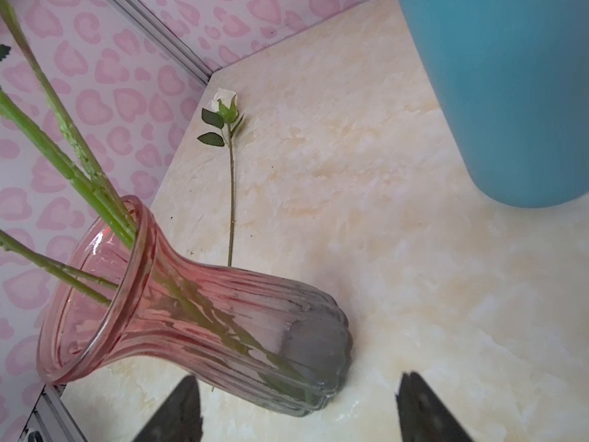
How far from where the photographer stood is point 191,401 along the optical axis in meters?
0.088

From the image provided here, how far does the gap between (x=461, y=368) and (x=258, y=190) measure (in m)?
0.336

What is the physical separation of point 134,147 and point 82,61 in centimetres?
19.1

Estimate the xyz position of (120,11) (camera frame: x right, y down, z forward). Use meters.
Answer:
(-0.389, -0.441, 0.738)

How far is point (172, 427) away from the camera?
77 millimetres

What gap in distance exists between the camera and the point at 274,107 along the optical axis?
570 millimetres

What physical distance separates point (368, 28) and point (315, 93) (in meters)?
0.117

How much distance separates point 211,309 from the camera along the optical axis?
227 millimetres

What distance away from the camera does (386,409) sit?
27.5cm

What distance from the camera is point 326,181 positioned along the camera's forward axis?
41.8 centimetres

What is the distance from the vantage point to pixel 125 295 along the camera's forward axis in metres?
0.164

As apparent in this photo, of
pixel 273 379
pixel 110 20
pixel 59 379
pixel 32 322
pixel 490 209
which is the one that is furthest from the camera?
pixel 110 20

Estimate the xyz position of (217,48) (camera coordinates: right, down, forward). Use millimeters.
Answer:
(-185, -389, 798)

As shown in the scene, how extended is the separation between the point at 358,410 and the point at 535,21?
0.275 meters

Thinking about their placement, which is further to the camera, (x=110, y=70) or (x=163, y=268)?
(x=110, y=70)

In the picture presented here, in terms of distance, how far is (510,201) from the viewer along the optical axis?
0.857ft

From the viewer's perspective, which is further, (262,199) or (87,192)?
(262,199)

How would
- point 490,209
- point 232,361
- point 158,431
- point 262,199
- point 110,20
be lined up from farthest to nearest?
point 110,20 > point 262,199 > point 490,209 > point 232,361 > point 158,431

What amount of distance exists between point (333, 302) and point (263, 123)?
352 mm

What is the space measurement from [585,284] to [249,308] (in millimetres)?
225

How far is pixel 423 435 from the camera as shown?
0.078 m

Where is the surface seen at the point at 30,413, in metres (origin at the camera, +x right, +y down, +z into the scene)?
(-0.507, 0.343, 0.679)

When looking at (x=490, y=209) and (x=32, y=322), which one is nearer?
(x=490, y=209)
